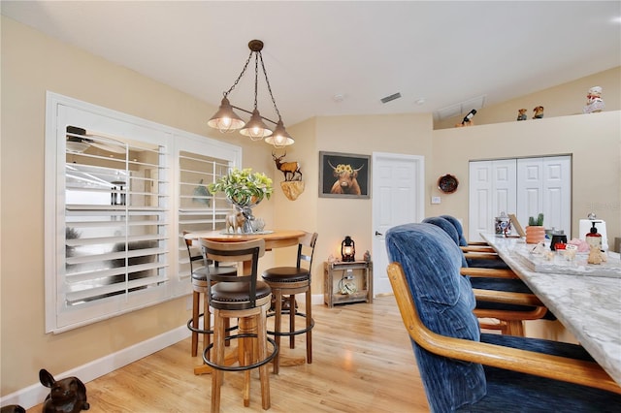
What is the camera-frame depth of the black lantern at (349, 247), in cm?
378.1
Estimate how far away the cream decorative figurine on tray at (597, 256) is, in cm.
119.1
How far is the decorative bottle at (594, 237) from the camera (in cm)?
136.0
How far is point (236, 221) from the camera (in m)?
2.23
